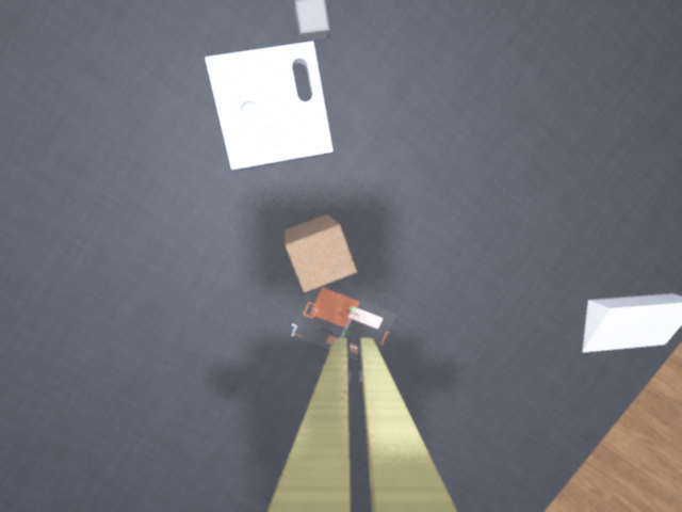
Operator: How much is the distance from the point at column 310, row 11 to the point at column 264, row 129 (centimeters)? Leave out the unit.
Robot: 9
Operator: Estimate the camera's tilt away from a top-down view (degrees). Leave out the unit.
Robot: 14
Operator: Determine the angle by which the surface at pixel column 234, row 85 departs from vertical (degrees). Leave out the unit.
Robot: 90
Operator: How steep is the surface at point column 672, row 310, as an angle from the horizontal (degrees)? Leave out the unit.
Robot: 25
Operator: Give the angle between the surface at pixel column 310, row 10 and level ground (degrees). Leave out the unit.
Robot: 0
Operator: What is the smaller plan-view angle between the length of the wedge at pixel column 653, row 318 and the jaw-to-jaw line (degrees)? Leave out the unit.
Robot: 2
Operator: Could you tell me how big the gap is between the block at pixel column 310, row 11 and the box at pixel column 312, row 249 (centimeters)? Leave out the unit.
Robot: 13
